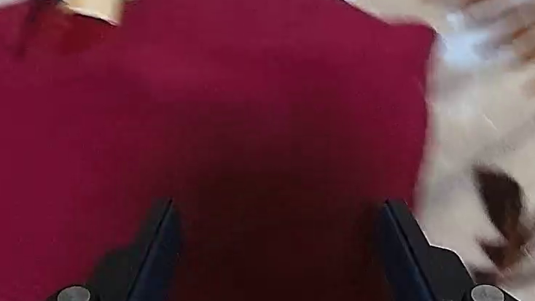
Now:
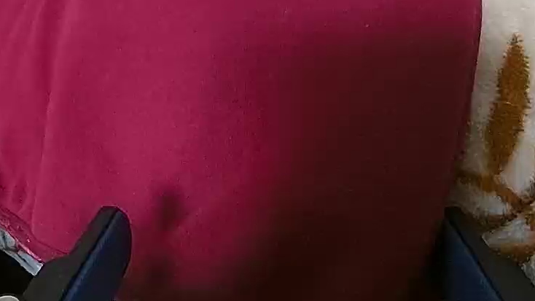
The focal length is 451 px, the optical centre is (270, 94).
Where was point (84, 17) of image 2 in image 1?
out of view
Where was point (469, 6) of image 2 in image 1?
out of view
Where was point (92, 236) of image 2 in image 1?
on the gripper
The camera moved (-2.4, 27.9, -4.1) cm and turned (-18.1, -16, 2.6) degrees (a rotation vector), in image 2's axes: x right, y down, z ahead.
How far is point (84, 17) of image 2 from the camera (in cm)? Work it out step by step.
Same point in image 1: out of view, so can't triangulate
Depth by eye ≈ 19.1 cm
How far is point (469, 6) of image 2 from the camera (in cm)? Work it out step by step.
Same point in image 1: out of view, so can't triangulate
Depth by eye ≈ 11.7 cm
